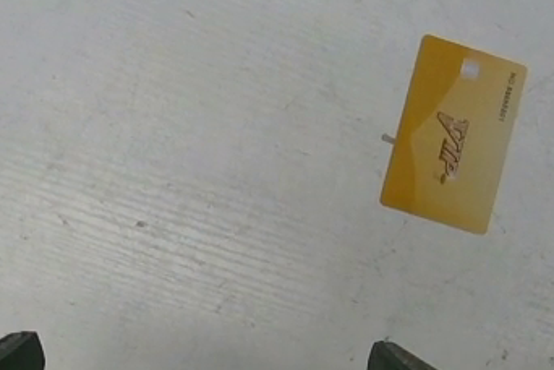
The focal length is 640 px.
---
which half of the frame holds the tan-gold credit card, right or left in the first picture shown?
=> right
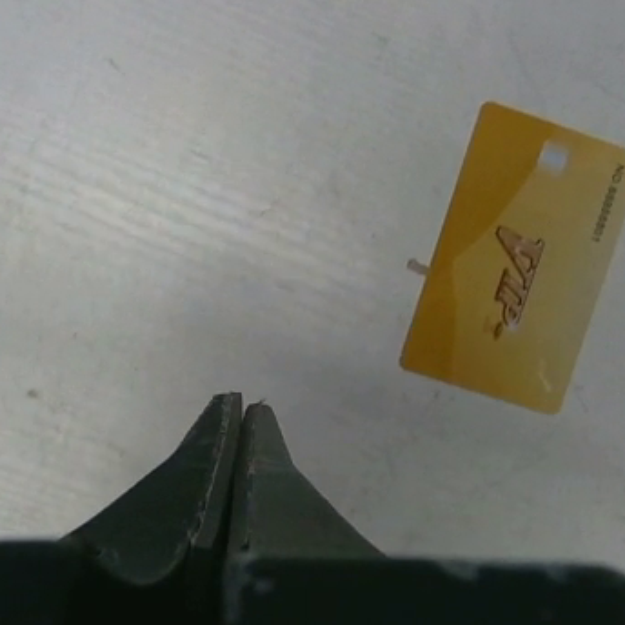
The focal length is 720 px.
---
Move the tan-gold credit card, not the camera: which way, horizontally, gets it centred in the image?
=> left
